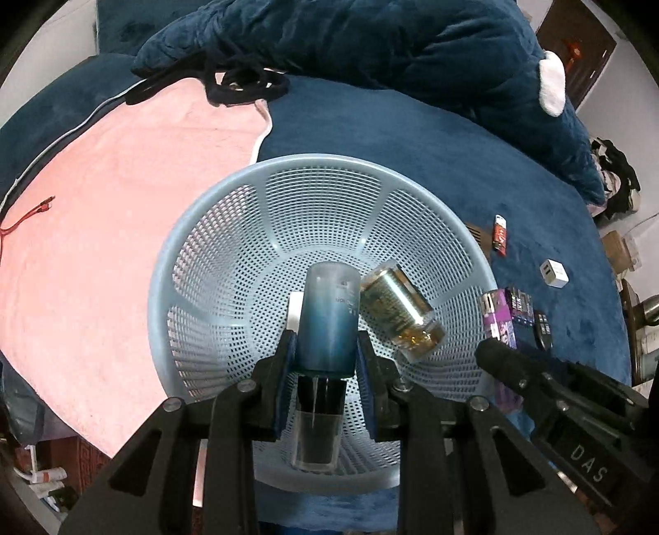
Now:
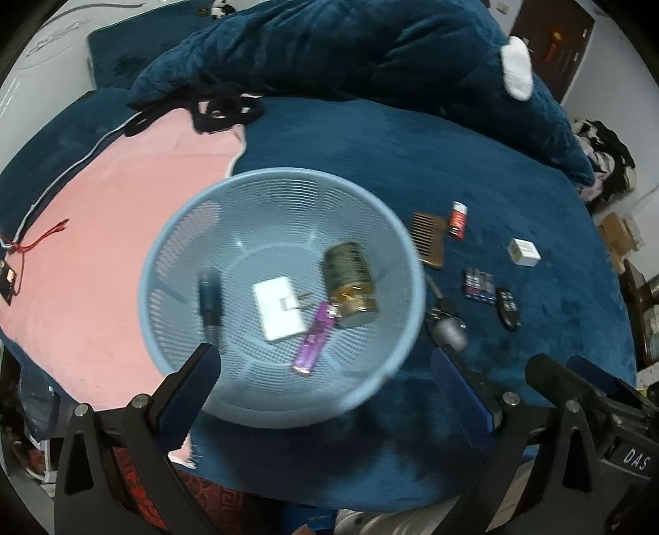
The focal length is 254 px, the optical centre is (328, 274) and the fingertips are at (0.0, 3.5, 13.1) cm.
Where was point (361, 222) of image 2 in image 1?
[427, 234]
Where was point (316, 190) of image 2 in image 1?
[378, 189]
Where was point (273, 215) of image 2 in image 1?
[319, 212]
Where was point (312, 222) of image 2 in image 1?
[365, 225]
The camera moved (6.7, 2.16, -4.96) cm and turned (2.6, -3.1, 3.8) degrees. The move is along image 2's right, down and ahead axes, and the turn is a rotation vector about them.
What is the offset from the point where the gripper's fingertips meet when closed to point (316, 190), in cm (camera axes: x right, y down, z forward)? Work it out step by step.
Match in image 1: (378, 189)
Lens distortion: small
Without the rotation = (378, 189) rotated by (-2.6, 3.1, -3.8) degrees = (386, 197)
Parallax in x = 386 - 316 = 70 px
Pixels from centre = 386 - 328 = 58 px
Depth = (focal length · move right - pixels from centre · move ahead) / parallax = (254 · 6.7 - 58 · (-4.96)) / 70 = (1701.8 - (-287.68)) / 70 = 1989.48 / 70 = 28.4 cm
Right of the camera ≈ -1.4 cm
Down from the camera ≈ -9.8 cm
Offset = (right, down, depth) - fingertips = (-1.4, -9.8, 28.4) - (0.0, 3.5, 13.1) = (-1.4, -13.3, 15.3) cm
Between the fingers? no
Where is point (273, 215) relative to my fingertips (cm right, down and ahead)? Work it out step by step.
Match in image 1: (319, 212)
Lens distortion: small
Without the rotation = (319, 212) rotated by (-2.6, 3.1, -3.8) degrees = (329, 224)
Parallax in x = 329 - 273 = 56 px
Pixels from centre = 329 - 328 = 1 px
Depth = (focal length · move right - pixels from centre · move ahead) / parallax = (254 · 6.7 - 1 · (-4.96)) / 56 = (1701.8 - (-4.96)) / 56 = 1706.76 / 56 = 30.5 cm
Right of the camera ≈ -6.9 cm
Down from the camera ≈ -7.3 cm
Offset = (right, down, depth) - fingertips = (-6.9, -7.3, 30.5) - (0.0, 3.5, 13.1) = (-6.9, -10.8, 17.4) cm
Between the fingers? no
